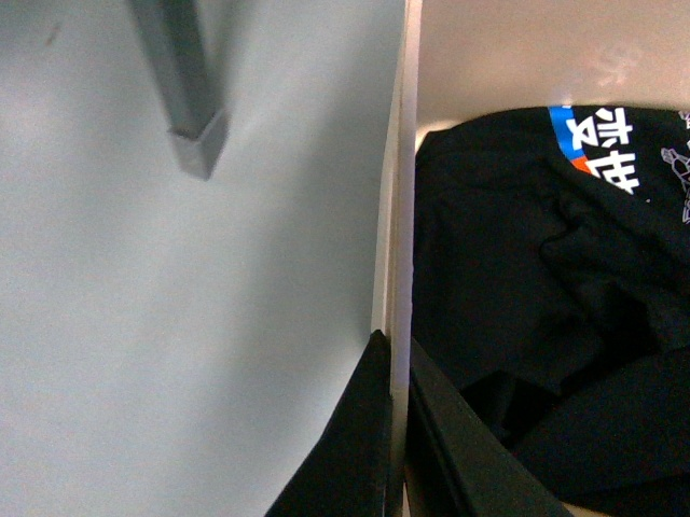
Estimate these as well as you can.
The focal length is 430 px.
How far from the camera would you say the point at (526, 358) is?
About 0.252 m.
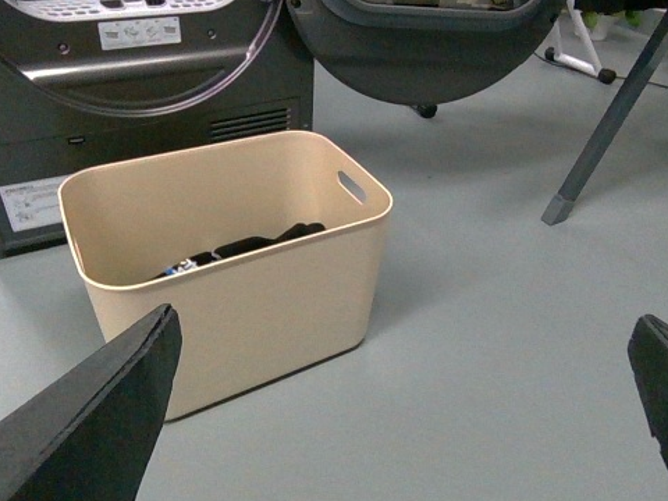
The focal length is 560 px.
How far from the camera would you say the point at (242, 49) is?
About 0.937 m.
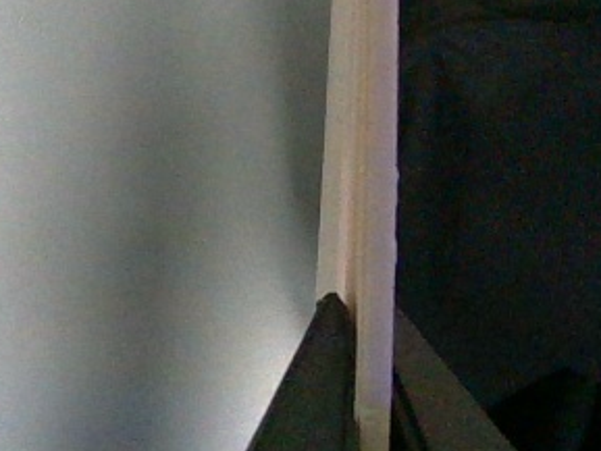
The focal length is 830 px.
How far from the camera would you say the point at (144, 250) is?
About 0.375 m.
